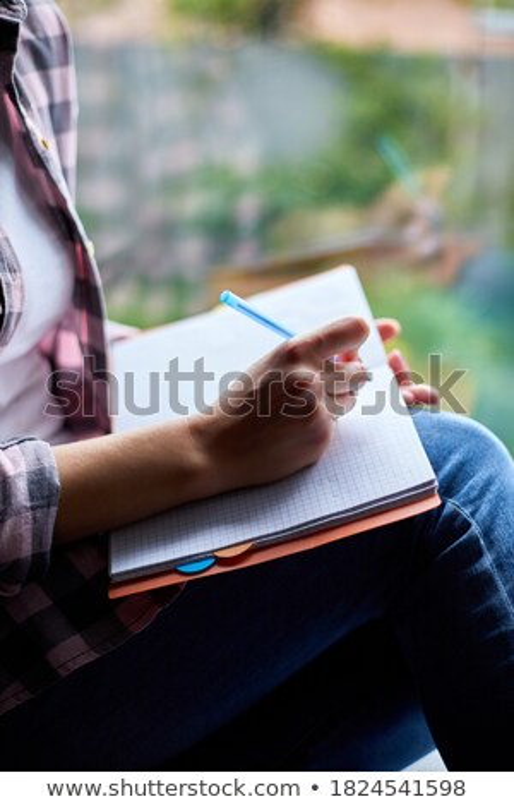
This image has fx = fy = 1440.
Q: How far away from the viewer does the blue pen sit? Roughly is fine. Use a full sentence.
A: The estimated depth of the blue pen from the camera is 0.85m.
